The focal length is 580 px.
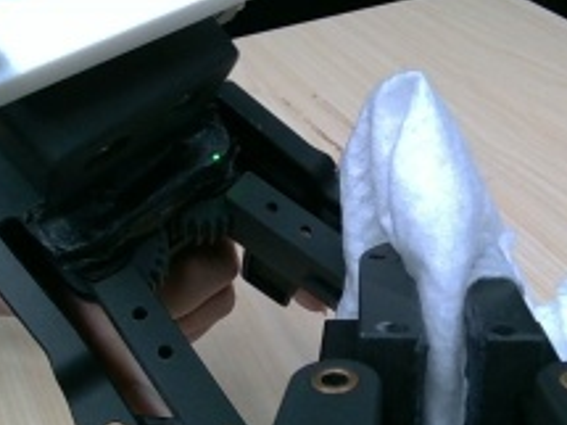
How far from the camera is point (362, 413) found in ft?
0.199

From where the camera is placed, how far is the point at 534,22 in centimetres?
57.0

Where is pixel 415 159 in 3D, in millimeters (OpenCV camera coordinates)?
(22, -9, 94)

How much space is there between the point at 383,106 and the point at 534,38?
508mm

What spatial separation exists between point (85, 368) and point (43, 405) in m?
0.172

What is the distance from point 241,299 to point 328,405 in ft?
0.822

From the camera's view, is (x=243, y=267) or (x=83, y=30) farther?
(x=243, y=267)

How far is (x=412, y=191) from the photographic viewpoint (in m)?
0.090

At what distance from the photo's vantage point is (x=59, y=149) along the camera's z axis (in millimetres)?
96

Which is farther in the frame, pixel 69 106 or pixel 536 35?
pixel 536 35

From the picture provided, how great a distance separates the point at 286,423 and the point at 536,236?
0.319m

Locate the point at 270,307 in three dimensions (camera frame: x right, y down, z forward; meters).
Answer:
(-0.006, 0.051, 0.306)

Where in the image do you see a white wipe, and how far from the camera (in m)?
(410,194), 0.091 m

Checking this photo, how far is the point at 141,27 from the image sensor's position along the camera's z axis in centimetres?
8.9

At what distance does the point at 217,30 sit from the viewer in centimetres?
11.0

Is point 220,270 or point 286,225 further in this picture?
point 220,270

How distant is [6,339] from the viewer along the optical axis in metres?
0.298

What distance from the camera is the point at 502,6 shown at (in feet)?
1.968
